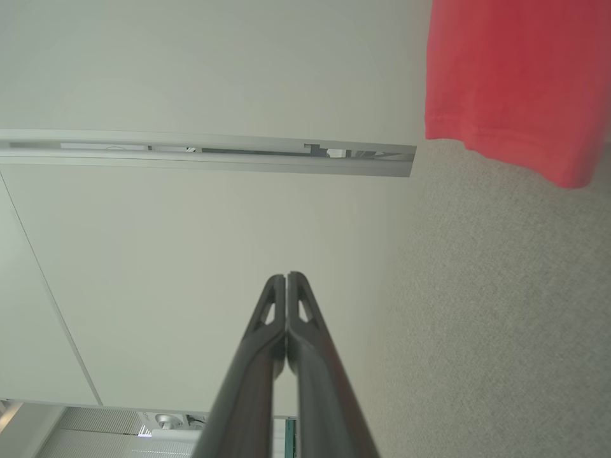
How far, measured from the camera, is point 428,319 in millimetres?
315

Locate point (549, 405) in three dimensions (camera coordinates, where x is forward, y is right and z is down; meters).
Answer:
(0.172, 0.137, 0.099)

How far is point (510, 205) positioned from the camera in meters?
0.21

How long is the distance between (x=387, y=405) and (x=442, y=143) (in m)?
0.35

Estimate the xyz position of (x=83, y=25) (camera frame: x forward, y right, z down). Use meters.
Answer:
(0.542, -0.394, -0.362)

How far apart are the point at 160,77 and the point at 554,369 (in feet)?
2.54

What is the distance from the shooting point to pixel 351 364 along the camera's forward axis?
3.255ft

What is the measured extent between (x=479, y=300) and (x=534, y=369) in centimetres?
6.2

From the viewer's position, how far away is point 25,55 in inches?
21.73

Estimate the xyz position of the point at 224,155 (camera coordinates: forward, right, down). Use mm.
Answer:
(719, -187, -169)

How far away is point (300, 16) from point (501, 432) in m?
0.71

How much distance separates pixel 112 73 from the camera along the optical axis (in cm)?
58.6

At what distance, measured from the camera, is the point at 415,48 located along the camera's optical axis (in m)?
0.66

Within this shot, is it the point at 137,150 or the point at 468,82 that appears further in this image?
the point at 137,150

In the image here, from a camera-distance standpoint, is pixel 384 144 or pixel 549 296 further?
pixel 384 144

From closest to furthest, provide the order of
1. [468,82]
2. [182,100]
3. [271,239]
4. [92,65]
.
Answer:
[468,82]
[92,65]
[182,100]
[271,239]

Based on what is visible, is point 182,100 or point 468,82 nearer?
point 468,82

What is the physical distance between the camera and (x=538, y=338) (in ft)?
0.60

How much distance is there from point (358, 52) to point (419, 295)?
0.53m

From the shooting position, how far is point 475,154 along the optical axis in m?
0.26

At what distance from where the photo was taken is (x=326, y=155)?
753 mm

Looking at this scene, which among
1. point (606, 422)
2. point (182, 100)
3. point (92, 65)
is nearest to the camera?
point (606, 422)

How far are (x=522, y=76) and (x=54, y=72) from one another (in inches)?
28.99
